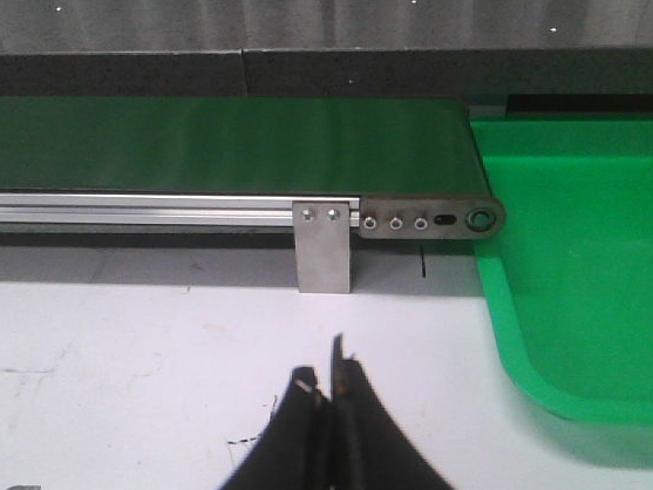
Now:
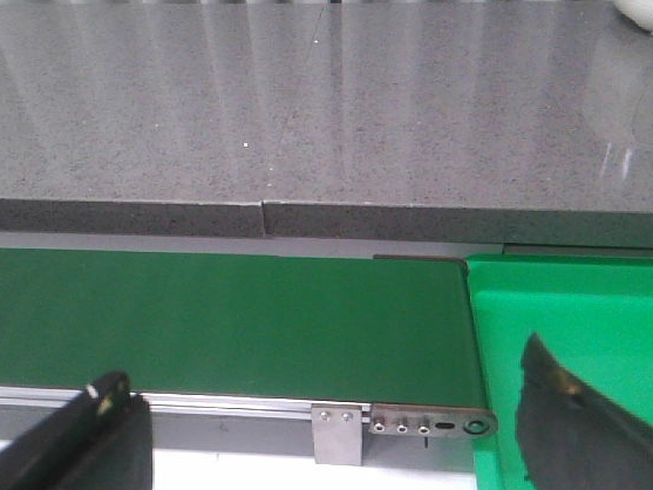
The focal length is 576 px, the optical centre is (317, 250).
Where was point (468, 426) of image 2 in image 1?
[471, 219]
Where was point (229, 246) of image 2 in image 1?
hidden
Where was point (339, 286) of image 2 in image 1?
[326, 116]
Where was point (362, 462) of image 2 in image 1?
[352, 288]
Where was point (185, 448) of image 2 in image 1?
[152, 283]
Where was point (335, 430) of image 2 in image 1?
[320, 238]
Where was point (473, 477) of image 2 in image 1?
[479, 298]
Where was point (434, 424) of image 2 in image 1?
[432, 218]
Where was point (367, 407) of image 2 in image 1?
[356, 202]
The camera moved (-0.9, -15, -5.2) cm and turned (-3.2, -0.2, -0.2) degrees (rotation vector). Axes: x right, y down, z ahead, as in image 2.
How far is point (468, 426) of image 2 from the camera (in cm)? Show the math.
Match in image 1: (471, 219)
Lens distortion: small
With the camera's turn undone = (471, 219) rotated by (3.2, 0.2, 0.2) degrees = (474, 187)
Shift in y = 187 - 426 = -239 px
Pixels from centre = 187 - 250 = -63 px
Depth = (focal length · move down - pixels from centre · move ahead) / shift = (576 · (-15) - (-63) · (-5.2)) / (-239) = (-8640 - 327.6) / (-239) = -8967.6 / (-239) = 37.5 cm
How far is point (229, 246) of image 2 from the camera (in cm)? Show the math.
Match in image 1: hidden, so can't triangulate
Estimated depth ≈ 56.1 cm
